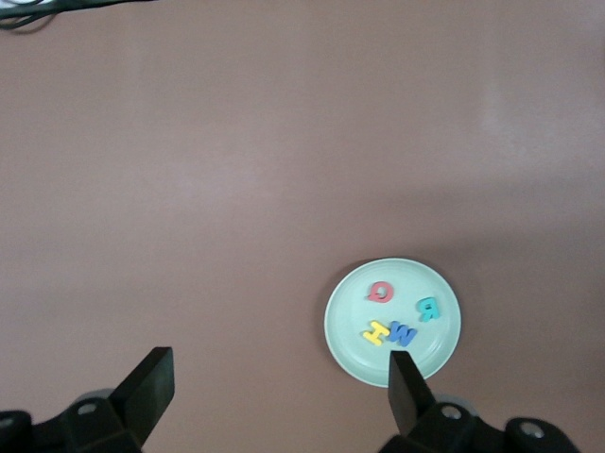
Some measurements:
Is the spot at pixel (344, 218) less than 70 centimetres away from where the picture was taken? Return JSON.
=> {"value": true}
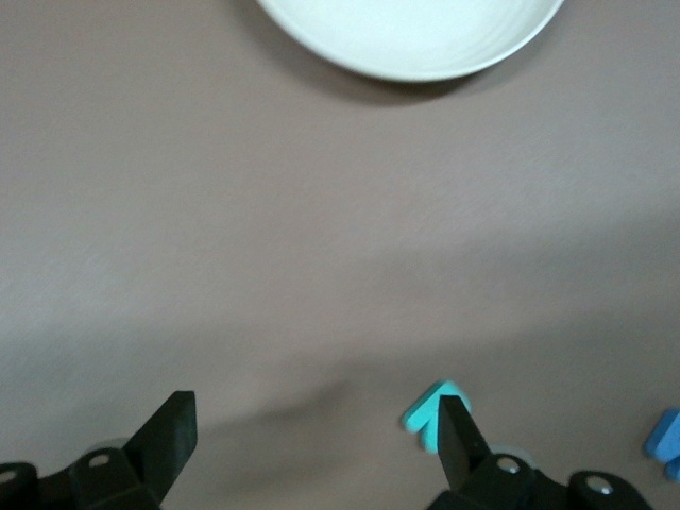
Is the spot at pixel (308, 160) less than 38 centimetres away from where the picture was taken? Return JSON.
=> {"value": true}
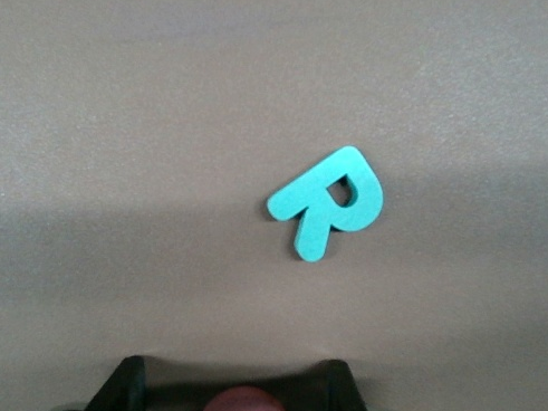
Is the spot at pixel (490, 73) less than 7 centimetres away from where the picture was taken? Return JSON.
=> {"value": false}
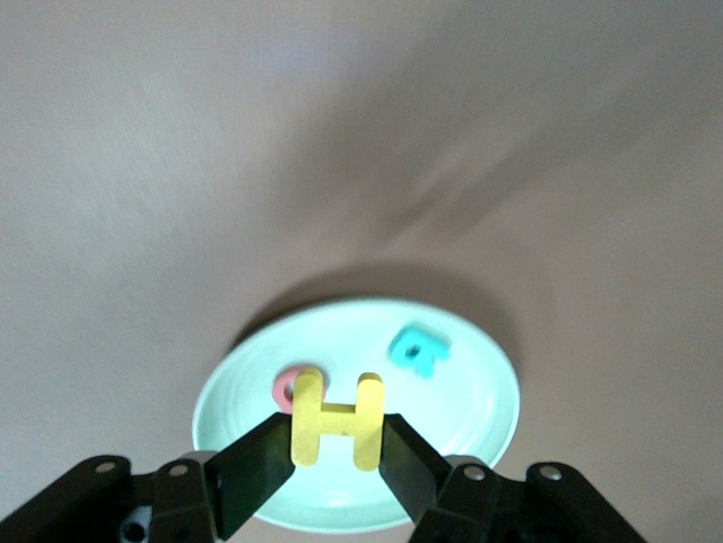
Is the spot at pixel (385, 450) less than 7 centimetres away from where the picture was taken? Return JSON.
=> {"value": false}
